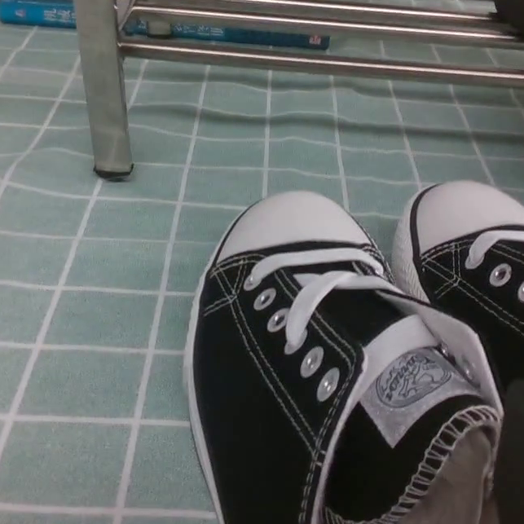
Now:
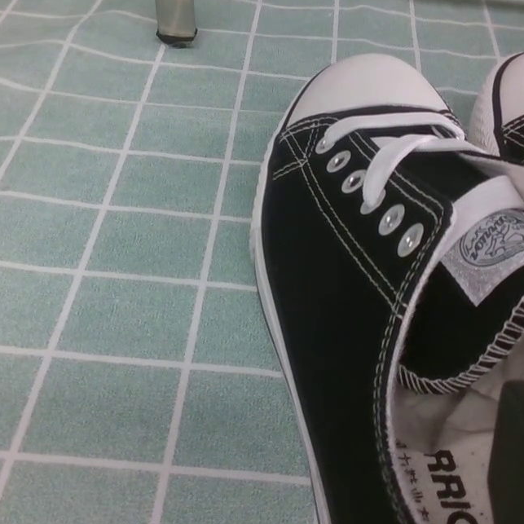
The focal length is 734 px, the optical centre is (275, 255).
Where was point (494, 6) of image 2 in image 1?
[413, 134]
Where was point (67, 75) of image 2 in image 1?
[3, 213]
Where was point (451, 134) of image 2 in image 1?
[370, 269]
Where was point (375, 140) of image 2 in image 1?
[298, 278]
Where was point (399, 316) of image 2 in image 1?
[319, 463]
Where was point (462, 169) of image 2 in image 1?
[379, 305]
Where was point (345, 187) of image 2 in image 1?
[271, 326]
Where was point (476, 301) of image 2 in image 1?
[392, 443]
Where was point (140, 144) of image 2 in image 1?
[75, 279]
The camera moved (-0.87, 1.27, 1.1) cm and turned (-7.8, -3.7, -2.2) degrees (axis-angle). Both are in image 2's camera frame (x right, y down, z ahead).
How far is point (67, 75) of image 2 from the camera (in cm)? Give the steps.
In image 1: (3, 213)
Lens distortion: small
With the camera's turn undone = (3, 213) rotated by (7.8, 3.7, 2.2) degrees = (55, 104)
Shift in y = 104 - 75 = 29 px
Pixels from centre = 104 - 255 = -151 px
Depth = (focal length · move down - pixels from centre · move ahead) / shift = (734 · 1.27 - (-151) · 1.1) / 29 = (932.18 - (-166.1)) / 29 = 1098.28 / 29 = 37.9 cm
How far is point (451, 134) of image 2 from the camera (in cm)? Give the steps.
In image 1: (370, 269)
Lens distortion: small
With the camera's turn undone = (370, 269) rotated by (7.8, 3.7, 2.2) degrees = (421, 173)
Shift in y = 173 - 134 = 39 px
Pixels from centre = 173 - 255 = -82 px
Depth = (focal length · move down - pixels from centre · move ahead) / shift = (734 · 1.27 - (-82) · 1.1) / 39 = (932.18 - (-90.2)) / 39 = 1022.38 / 39 = 26.2 cm
